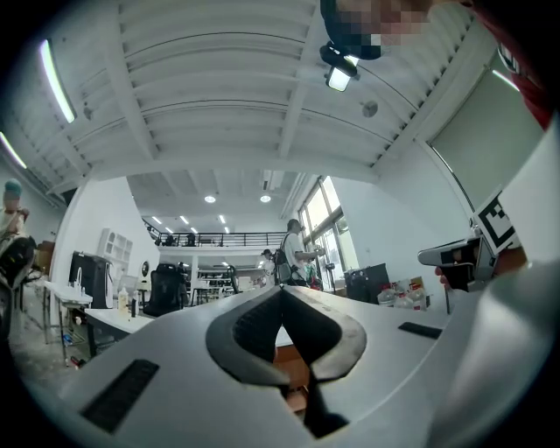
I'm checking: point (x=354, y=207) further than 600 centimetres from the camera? no
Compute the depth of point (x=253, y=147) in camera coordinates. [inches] 71.4 inches
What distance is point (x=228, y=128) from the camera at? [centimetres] 150.2 centimetres
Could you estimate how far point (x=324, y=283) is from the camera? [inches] 200.2 inches
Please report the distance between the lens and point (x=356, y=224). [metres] 3.083 metres
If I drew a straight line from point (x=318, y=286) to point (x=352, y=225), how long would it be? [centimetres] 310.4 centimetres
